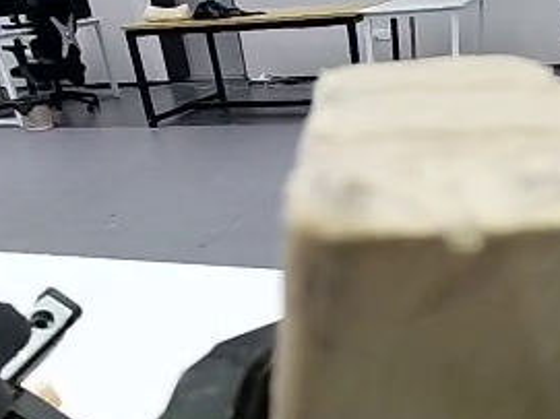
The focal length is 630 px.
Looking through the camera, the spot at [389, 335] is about 4.7 centimeters away.
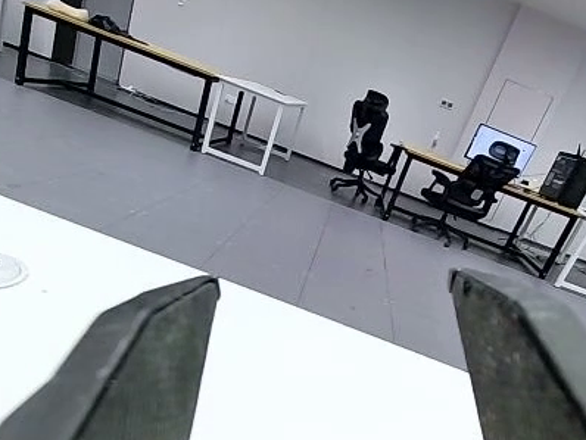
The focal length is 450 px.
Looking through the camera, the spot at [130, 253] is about 46.0 centimeters away.
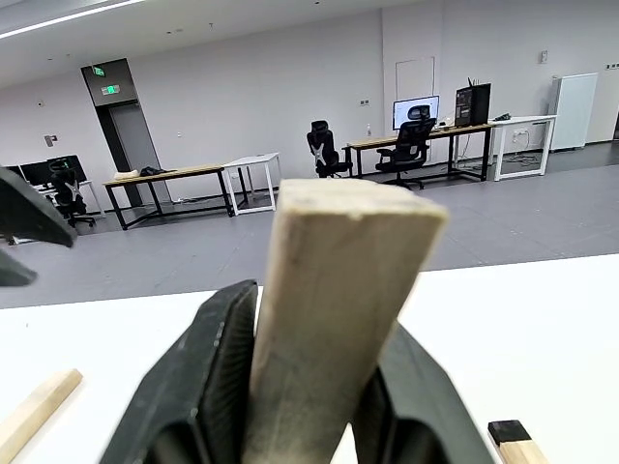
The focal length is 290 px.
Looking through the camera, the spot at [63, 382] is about 31.9 centimeters away.
